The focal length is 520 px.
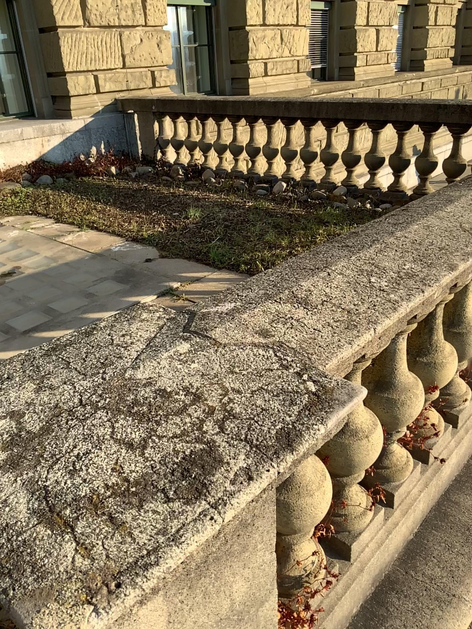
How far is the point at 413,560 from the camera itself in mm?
1718

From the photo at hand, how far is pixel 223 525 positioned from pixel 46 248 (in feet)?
12.0

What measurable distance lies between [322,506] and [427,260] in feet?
2.20

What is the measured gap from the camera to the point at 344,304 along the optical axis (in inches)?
40.0

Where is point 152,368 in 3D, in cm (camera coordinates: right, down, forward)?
(-13, 10, 82)

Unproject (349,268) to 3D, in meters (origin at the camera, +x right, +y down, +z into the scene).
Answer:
(0.25, -0.09, 1.16)

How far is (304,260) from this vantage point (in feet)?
3.91

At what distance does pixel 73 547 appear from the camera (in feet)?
1.75

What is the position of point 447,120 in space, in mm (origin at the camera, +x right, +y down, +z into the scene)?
(1814, -1599, 4461)

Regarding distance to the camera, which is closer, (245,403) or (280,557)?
(245,403)

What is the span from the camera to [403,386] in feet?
5.36

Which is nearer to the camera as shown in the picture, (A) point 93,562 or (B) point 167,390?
(A) point 93,562

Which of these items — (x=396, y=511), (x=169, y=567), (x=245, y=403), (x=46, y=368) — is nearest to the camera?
(x=169, y=567)

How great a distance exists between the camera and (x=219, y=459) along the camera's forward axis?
0.64 metres

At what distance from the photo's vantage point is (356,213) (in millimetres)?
4352

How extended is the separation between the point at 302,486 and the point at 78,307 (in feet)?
6.78

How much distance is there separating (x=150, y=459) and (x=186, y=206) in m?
4.23

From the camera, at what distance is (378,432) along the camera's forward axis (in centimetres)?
155

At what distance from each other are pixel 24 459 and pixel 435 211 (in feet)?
4.32

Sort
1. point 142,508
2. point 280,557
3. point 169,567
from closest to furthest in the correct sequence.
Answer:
1. point 169,567
2. point 142,508
3. point 280,557

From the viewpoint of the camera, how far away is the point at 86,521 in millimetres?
561

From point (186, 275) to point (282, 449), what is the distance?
2541mm

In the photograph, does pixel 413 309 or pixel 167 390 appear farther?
pixel 413 309
